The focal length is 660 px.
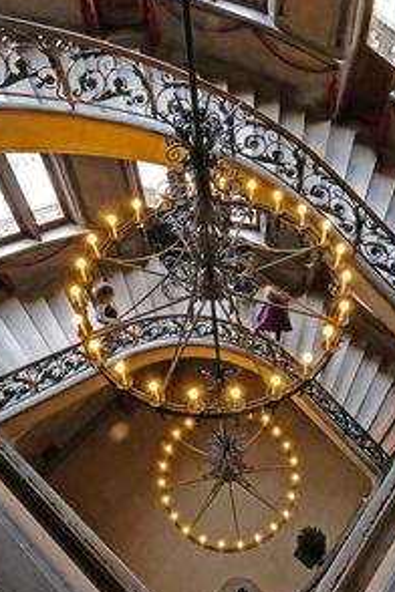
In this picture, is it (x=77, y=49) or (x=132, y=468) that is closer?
(x=77, y=49)

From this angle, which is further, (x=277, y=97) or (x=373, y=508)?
(x=277, y=97)

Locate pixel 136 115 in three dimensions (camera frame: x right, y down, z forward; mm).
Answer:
(-589, -1762, 6439)

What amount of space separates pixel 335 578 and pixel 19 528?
7.27 feet

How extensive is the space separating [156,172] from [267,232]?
2.00 meters

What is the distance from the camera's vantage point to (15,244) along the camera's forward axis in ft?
30.2

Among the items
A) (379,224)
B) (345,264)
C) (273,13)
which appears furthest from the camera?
(273,13)

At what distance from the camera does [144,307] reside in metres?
9.33

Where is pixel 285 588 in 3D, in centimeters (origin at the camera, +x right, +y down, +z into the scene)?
(110, 362, 815)

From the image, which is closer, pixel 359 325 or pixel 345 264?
pixel 345 264

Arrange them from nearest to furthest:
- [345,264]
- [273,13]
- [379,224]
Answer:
[345,264] → [379,224] → [273,13]

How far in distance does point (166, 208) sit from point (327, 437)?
6209mm

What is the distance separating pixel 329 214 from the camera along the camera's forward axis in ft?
20.5

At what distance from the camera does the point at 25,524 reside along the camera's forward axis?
239cm

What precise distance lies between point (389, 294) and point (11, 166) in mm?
5284

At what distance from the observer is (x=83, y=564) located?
4347 mm

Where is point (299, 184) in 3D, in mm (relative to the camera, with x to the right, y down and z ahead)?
(986, -1077, 6286)

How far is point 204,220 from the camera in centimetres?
320

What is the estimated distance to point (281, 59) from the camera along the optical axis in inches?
329

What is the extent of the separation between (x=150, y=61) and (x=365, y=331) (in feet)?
17.1

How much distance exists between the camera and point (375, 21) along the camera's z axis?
7629mm

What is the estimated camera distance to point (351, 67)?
808 centimetres

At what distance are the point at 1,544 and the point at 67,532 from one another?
253cm
